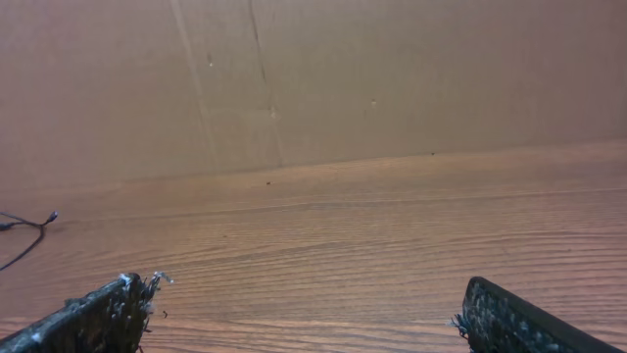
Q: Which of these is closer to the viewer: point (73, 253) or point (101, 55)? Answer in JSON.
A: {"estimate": "point (73, 253)"}
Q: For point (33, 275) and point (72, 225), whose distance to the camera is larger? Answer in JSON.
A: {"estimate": "point (72, 225)"}
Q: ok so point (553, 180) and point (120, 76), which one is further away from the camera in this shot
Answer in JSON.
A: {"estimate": "point (120, 76)"}
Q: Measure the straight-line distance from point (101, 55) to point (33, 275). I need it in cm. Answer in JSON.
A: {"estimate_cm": 41.2}
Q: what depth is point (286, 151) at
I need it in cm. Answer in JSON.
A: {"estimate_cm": 64.3}
